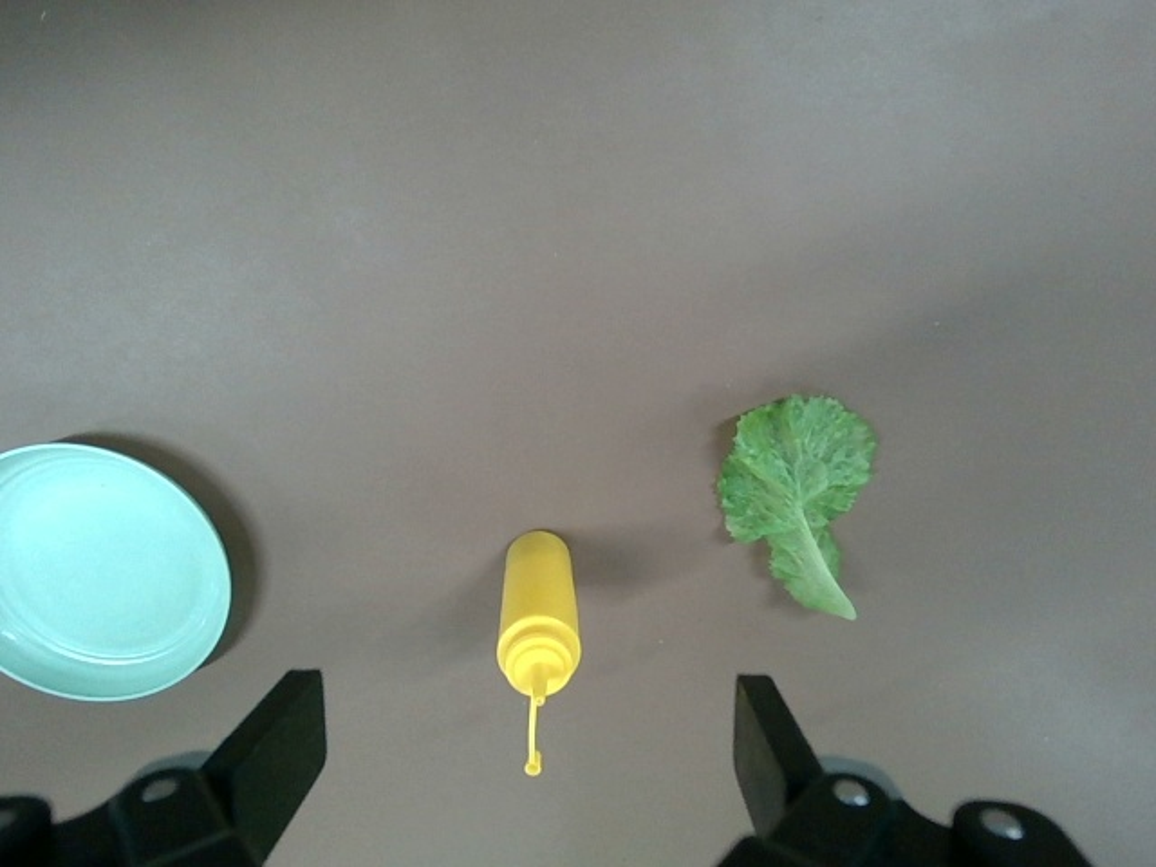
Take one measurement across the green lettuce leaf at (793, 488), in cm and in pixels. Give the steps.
Actual size ≈ 14.1 cm
Opposite edges: (781, 582), (805, 396)
Size in the image = √((805 - 781)² + (582 - 396)²) = 188 px
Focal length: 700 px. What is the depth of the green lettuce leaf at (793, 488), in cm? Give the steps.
Distance from the camera = focal length × actual size / size in the image = 700 × 14.1 / 188 = 52.5 cm
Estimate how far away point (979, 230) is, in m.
0.48
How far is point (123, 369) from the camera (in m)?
0.48
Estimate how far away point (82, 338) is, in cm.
47.1
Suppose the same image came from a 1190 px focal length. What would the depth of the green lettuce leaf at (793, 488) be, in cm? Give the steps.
Distance from the camera = focal length × actual size / size in the image = 1190 × 14.1 / 188 = 89.2 cm
